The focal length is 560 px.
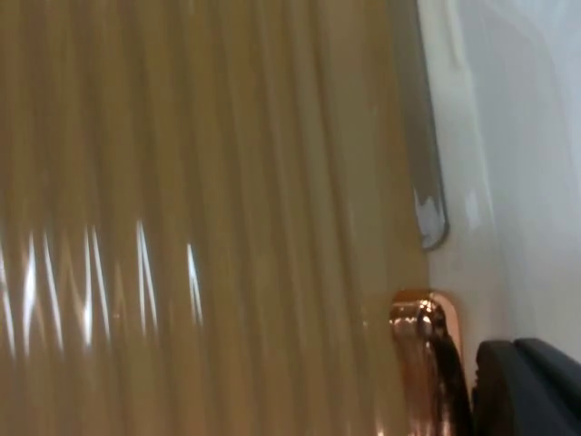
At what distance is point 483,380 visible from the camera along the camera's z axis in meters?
0.114

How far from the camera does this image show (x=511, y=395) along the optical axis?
0.092 meters
